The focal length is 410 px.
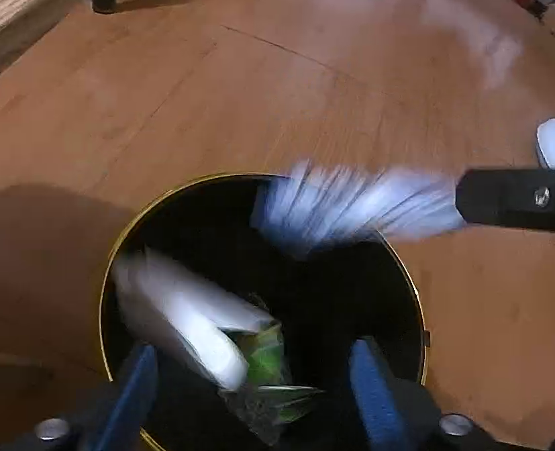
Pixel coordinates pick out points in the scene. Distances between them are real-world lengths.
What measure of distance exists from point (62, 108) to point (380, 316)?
62.0cm

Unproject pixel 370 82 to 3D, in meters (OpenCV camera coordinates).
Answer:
(0.227, -0.345, 0.935)

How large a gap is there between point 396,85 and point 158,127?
610 mm

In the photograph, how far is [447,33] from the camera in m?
1.316

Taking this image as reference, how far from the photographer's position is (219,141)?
2.258ft

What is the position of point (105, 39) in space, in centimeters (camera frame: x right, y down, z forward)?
(-36.2, -40.6, 76.8)

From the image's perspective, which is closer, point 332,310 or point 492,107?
point 332,310

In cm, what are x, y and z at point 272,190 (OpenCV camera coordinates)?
(-0.4, -2.7, 32.1)

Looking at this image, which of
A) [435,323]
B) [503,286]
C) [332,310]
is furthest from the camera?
[503,286]

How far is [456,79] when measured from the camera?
110.6 cm

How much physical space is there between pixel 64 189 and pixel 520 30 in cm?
230.1

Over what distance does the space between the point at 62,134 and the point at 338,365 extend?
55.0 cm

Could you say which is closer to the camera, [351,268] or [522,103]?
[351,268]

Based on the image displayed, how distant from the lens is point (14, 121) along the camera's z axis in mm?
592

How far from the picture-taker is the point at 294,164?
0.707 m

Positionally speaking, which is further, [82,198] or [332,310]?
[82,198]

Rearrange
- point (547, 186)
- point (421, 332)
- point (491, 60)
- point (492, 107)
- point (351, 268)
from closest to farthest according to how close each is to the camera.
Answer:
point (547, 186)
point (421, 332)
point (351, 268)
point (492, 107)
point (491, 60)

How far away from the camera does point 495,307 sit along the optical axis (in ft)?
2.209

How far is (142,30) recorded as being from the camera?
0.812m

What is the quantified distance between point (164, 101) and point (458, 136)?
2.229ft

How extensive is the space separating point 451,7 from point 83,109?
1636 mm

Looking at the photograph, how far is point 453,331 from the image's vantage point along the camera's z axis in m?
0.619

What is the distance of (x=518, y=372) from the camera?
0.612m
